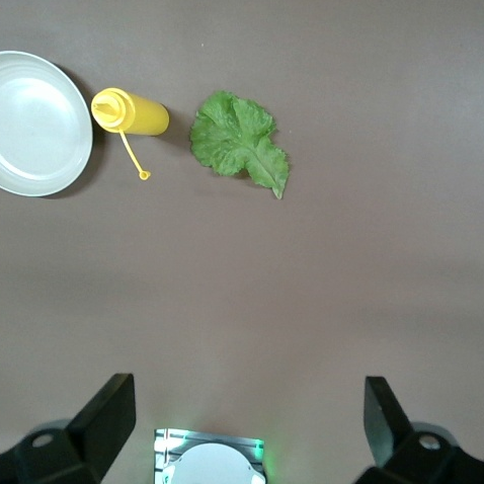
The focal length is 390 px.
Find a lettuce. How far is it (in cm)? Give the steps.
Position in the image: (232, 129)
Opposite edges: (195, 121), (285, 157)
Size in the image = sqrt((285 - 195)^2 + (157 - 121)^2) = 97 px
Physical size: about 13.9 cm
Depth = focal length * physical size / size in the image = 390 * 13.9 / 97 = 55.9 cm
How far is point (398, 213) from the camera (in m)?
0.593
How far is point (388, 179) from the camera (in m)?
0.581
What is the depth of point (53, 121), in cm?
56.6
